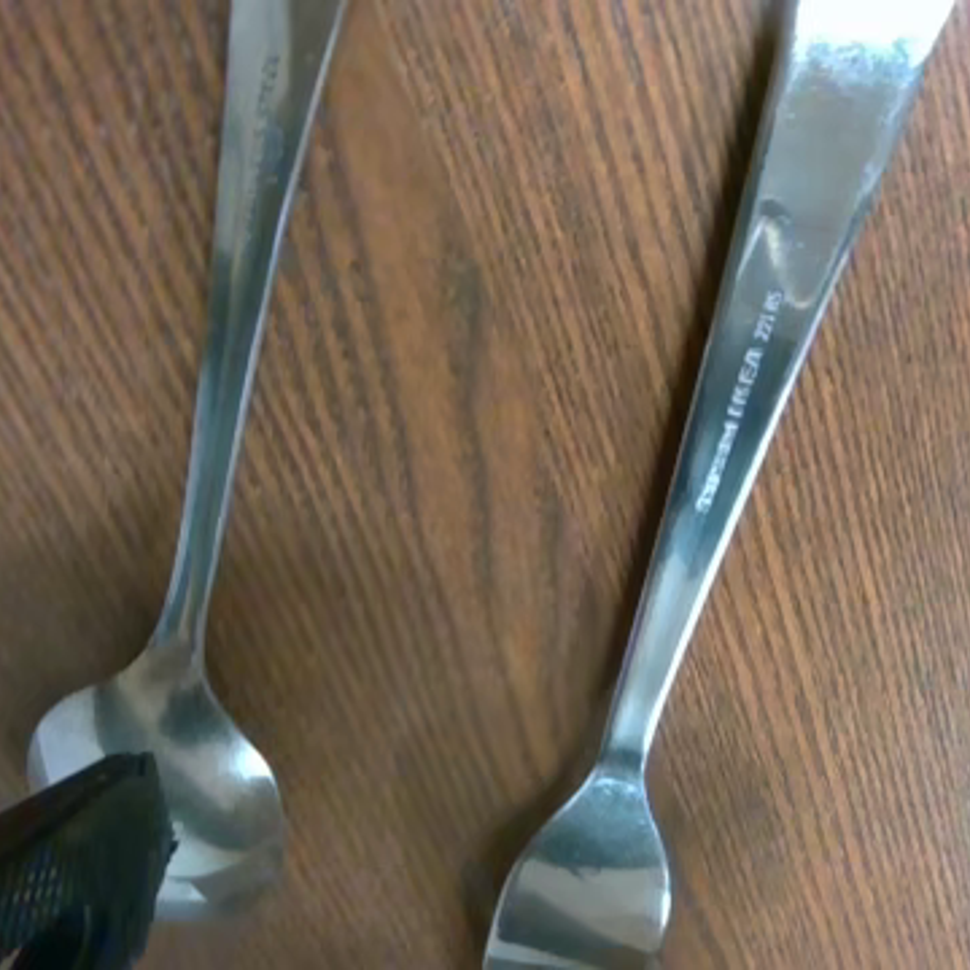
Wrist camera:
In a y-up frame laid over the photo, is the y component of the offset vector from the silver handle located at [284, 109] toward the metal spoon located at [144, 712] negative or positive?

Negative

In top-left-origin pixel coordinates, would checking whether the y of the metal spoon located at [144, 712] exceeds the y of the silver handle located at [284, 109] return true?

Yes

